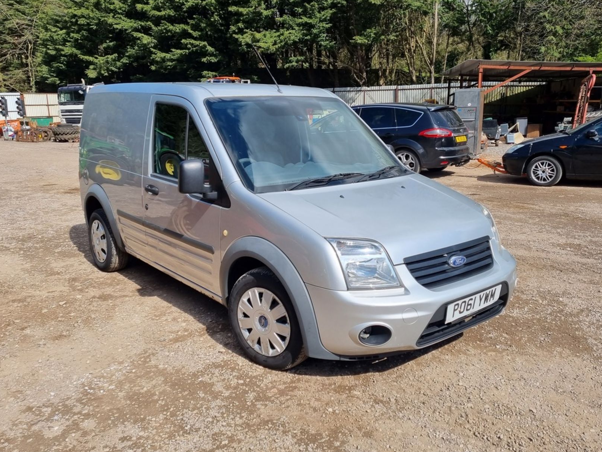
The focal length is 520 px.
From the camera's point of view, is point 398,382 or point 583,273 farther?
point 583,273

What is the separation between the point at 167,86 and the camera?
4333 millimetres

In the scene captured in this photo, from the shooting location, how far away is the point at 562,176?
999 centimetres

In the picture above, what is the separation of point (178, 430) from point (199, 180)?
1.56 meters

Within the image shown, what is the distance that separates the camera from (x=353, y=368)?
139 inches

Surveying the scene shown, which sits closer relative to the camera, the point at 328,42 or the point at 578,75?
the point at 578,75

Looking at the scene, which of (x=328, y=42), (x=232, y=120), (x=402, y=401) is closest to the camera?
(x=402, y=401)

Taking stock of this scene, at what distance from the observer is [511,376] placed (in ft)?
11.0

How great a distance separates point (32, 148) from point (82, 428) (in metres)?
23.3

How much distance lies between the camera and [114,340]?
13.2ft

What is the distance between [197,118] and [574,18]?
25.9 metres

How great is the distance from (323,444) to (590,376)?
180cm

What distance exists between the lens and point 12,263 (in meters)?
6.02

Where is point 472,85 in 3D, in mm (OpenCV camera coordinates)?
(6961, -5679, 21178)

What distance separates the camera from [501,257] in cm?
355

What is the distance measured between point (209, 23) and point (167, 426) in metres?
27.7

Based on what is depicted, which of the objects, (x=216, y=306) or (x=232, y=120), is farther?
(x=216, y=306)

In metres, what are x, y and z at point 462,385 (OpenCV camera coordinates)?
(1.02, 1.00, 3.28)

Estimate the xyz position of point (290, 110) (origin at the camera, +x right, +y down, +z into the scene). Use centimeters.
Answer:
(-8, -92, 415)

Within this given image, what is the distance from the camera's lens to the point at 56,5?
39221 millimetres

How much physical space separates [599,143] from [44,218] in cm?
947

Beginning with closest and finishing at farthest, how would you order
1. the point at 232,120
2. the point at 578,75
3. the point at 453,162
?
the point at 232,120 < the point at 453,162 < the point at 578,75

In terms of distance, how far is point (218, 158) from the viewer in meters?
3.69
